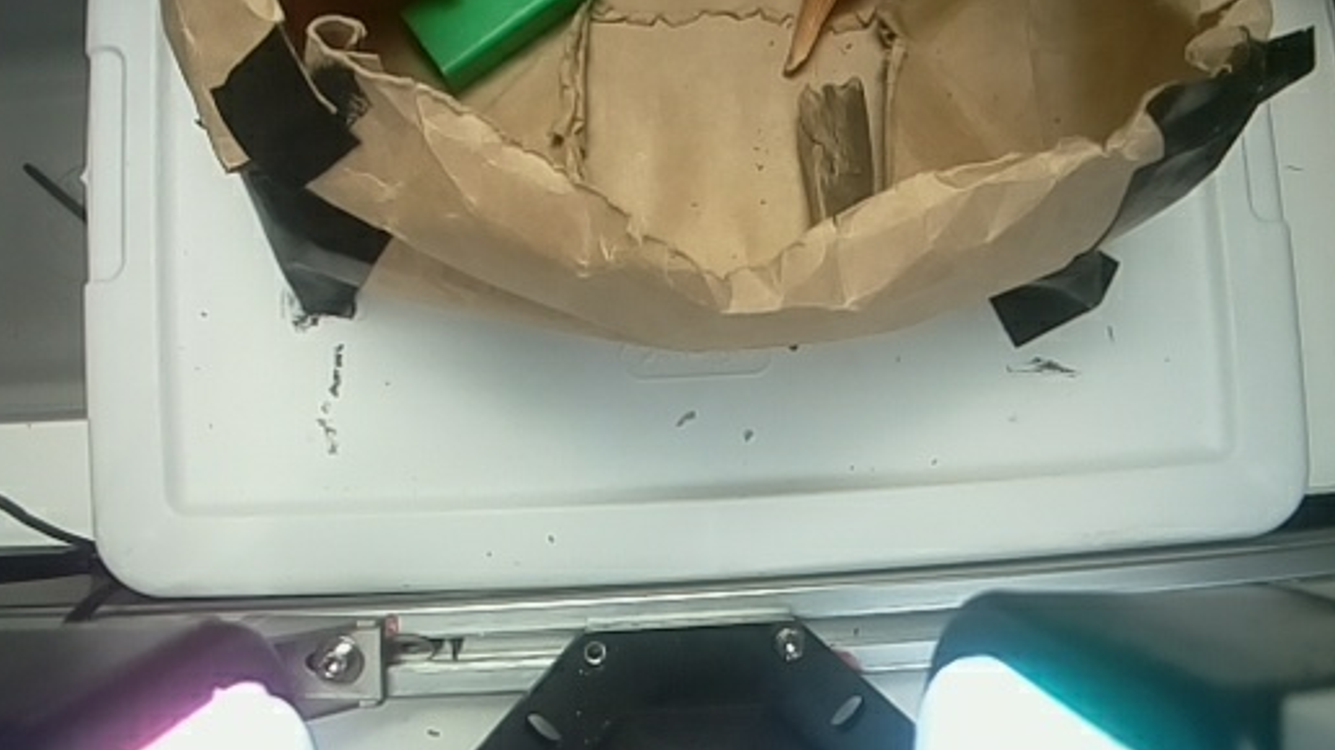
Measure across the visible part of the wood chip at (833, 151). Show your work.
Real size ≈ 2.3 cm
Endpoints: (798, 156), (869, 146)
Apparent size = √((869 − 798)² + (156 − 146)²) = 72 px
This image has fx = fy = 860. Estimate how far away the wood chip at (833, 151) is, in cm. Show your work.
Distance from the camera = focal length × real size / apparent size = 860 × 2.3 / 72 = 27.5 cm
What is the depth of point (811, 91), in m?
0.275
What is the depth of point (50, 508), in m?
0.293
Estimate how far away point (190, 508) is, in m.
0.287
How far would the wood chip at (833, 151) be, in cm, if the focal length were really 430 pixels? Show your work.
Distance from the camera = focal length × real size / apparent size = 430 × 2.3 / 72 = 13.7 cm
